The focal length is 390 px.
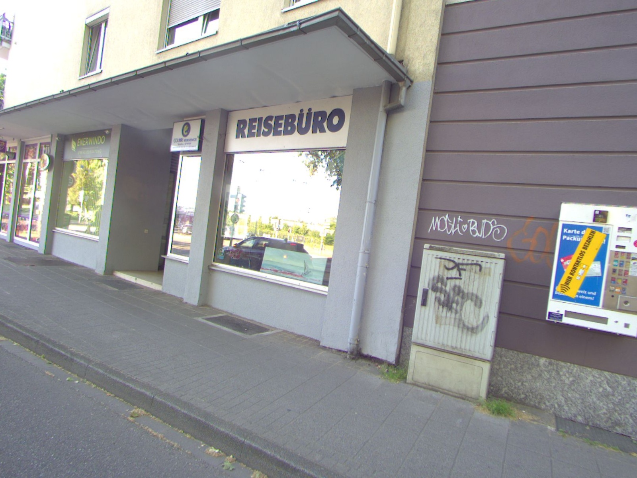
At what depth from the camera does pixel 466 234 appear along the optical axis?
4.10 meters

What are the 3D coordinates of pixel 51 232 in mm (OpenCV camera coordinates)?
(-7215, -156, 10801)

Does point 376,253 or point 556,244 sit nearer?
point 556,244

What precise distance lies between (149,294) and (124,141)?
3.50 meters

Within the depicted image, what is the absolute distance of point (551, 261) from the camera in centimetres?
371

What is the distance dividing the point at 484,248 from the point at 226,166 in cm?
434

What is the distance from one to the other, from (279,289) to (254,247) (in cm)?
355

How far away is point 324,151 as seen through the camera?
5.35m

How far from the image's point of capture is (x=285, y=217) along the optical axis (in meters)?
10.5

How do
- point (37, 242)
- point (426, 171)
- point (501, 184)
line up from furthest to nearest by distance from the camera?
point (37, 242), point (426, 171), point (501, 184)

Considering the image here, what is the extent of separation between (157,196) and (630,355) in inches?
357

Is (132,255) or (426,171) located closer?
(426,171)

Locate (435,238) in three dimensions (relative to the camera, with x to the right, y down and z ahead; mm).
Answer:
(1268, -2, 4216)

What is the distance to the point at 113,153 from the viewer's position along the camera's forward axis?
28.4ft

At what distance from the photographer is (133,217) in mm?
8956

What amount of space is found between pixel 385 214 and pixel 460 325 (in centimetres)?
144

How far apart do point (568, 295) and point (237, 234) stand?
4.60 meters

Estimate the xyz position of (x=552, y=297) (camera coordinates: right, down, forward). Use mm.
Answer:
(2149, 516, 3557)

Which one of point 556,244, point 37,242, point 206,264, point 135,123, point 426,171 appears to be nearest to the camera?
point 556,244

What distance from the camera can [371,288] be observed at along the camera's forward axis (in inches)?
178

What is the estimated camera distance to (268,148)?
5932 mm

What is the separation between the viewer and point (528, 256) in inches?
149
